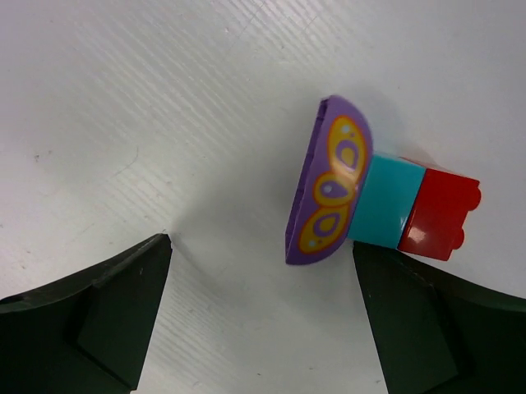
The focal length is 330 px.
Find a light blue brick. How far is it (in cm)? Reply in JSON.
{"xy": [386, 210], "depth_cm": 11.4}
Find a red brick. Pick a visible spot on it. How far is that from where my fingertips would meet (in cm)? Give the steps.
Where the fingertips would meet: at (260, 241), depth ~ 14.9 cm
Red brick: at (440, 217), depth ~ 11.4 cm
Forward = object depth - fingertip depth = 11.4 - 14.9 = -3.5 cm
Right of the fingertips ~ 6.4 cm
Down from the fingertips ~ -1.3 cm
Straight-line distance = sqrt(forward**2 + right**2 + down**2) = sqrt((-3.5)**2 + 6.4**2 + (-1.3)**2) = 7.4 cm
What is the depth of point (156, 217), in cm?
15.4
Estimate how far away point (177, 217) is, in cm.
15.3
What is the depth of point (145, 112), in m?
0.14
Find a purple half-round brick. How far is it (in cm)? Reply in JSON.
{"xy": [329, 193], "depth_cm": 11.1}
